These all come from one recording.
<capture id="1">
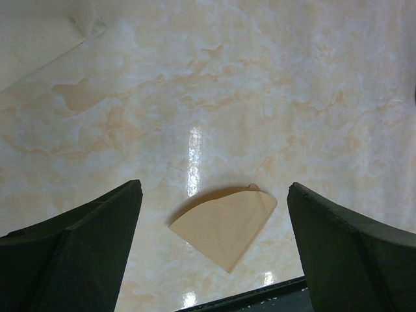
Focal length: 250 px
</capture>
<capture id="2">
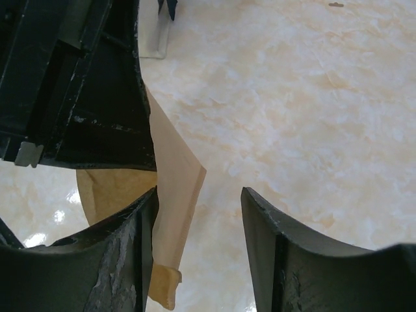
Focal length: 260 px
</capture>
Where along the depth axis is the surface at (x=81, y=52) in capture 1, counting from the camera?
9.0 in
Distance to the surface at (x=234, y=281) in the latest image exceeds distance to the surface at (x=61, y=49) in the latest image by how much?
8.0 in
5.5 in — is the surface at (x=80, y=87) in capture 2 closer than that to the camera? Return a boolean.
true
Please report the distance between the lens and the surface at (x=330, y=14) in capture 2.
16.7 in
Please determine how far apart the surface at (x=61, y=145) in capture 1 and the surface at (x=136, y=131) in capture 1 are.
2.7 in
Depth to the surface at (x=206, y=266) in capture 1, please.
12.3 in
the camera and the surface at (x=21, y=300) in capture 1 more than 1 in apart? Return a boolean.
true
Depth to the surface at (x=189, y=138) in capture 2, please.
13.9 in
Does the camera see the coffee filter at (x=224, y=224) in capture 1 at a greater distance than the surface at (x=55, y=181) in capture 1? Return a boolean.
true
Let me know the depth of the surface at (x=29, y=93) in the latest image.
3.4 in
